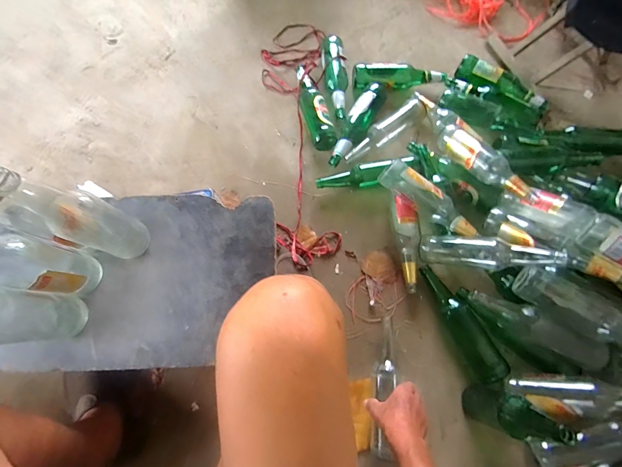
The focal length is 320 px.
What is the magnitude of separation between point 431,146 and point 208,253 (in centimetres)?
69.0

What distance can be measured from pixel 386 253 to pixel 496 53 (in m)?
0.765

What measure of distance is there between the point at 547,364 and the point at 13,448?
92.5cm

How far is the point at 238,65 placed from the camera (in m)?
0.993

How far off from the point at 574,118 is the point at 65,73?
5.216 ft

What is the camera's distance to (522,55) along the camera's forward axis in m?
1.000

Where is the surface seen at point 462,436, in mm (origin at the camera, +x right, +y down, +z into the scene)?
(315, 420, 689)

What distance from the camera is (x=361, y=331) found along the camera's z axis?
745 millimetres

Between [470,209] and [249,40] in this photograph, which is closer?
[470,209]

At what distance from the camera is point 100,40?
3.371ft

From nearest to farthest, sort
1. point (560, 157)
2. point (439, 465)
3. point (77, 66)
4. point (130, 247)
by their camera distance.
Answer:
point (130, 247)
point (439, 465)
point (560, 157)
point (77, 66)

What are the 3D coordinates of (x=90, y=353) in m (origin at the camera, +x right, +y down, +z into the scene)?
(-0.360, 0.195, 0.526)

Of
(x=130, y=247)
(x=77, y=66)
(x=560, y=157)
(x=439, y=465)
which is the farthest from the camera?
(x=77, y=66)

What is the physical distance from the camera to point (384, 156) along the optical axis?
2.899 feet

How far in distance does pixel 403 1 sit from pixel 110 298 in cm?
122.5

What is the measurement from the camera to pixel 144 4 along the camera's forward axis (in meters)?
1.068

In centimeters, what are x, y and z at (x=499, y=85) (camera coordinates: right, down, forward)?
(54.8, -43.0, 93.4)

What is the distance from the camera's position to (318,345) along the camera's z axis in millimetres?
243

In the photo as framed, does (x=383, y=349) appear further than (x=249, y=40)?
No

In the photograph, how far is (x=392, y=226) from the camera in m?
0.801

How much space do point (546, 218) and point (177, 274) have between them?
755mm

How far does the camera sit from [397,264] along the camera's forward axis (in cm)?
79.3

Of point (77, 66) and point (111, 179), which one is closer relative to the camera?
point (111, 179)
